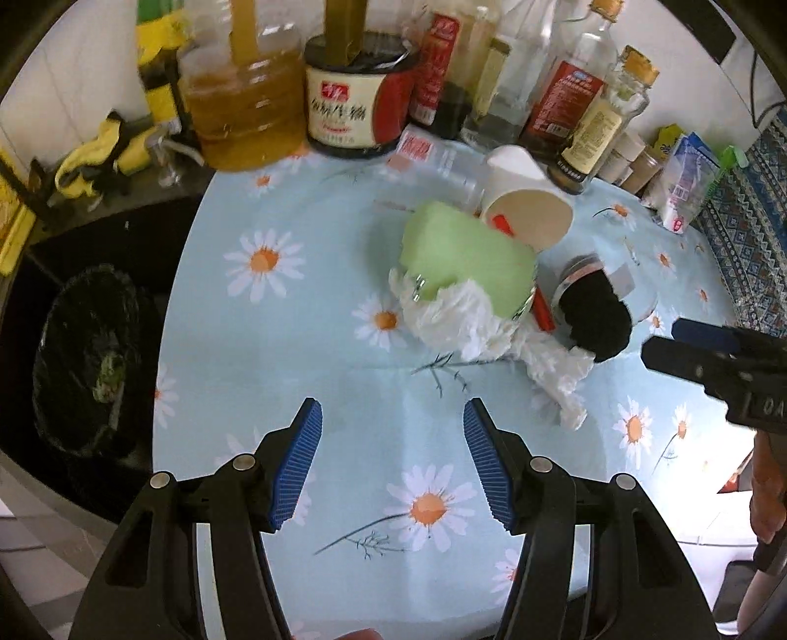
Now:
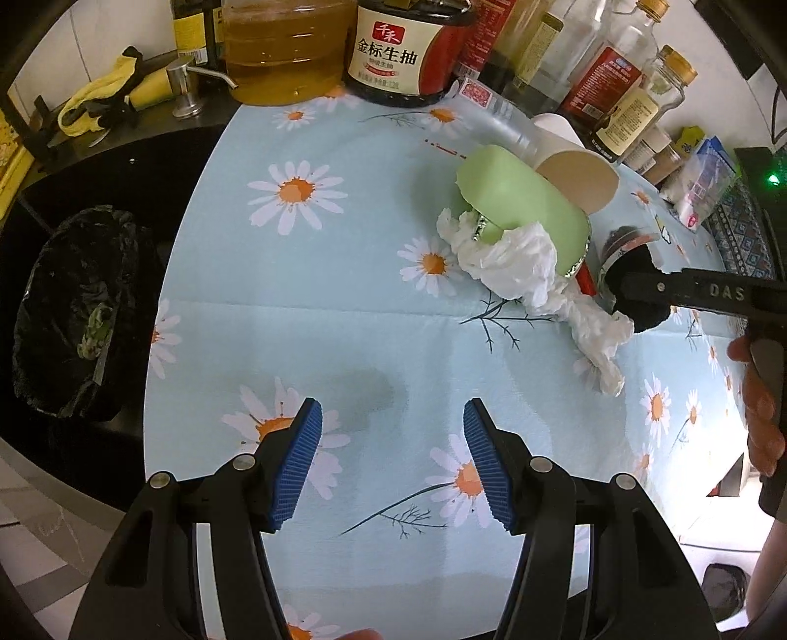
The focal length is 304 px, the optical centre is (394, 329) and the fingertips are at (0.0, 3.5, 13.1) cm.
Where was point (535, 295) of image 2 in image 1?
[464, 352]
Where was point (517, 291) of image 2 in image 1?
[449, 349]
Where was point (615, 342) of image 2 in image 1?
[571, 377]
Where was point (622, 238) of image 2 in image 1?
[570, 270]
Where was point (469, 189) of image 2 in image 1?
[407, 251]
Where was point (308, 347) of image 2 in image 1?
[279, 401]
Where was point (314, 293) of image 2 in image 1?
[282, 355]
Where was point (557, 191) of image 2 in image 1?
[501, 236]
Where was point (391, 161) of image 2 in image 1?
[347, 220]
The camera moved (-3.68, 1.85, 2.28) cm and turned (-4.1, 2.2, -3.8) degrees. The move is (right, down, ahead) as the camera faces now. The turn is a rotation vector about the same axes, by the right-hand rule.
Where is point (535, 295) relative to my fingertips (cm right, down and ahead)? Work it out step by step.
In image 1: (464, 352)
Lens distortion: too large to triangulate
Depth by eye: about 13.2 cm
Right of the camera: about 6.6 cm
Down from the camera: about -1.6 cm
From the fingertips = (right, down, depth) - fingertips = (6.6, -1.6, 13.2) - (0.0, 3.5, 13.1) = (6.6, -5.1, 0.1) cm
Between the fingers? no
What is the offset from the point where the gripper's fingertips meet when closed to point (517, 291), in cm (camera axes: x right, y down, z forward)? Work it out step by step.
In image 1: (449, 349)
Lens distortion: too large to triangulate
Depth by eye: about 13.9 cm
Right of the camera: about 6.0 cm
Down from the camera: about -1.8 cm
From the fingertips = (right, down, depth) - fingertips = (6.0, -1.8, 13.9) - (0.0, 3.5, 13.1) = (6.0, -5.3, 0.8) cm
Between the fingers? no
